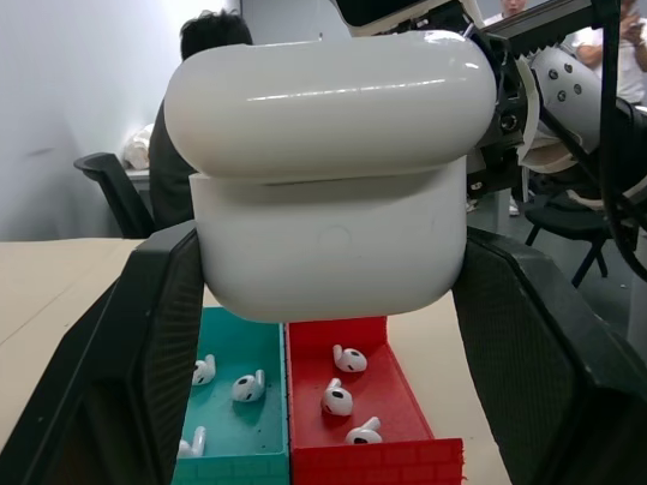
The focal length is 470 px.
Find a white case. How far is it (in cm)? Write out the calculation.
Position in the image: (330, 187)
Endpoints: (201, 250), (463, 236)
Apparent size = sqrt((463 - 201)^2 + (250 - 236)^2) = 262 px
Actual size: about 5.0 cm
Distance from the camera = focal length * actual size / apparent size = 470 * 5.0 / 262 = 9.0 cm
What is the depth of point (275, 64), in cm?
7.5
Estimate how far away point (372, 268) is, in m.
0.085
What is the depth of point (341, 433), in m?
0.282
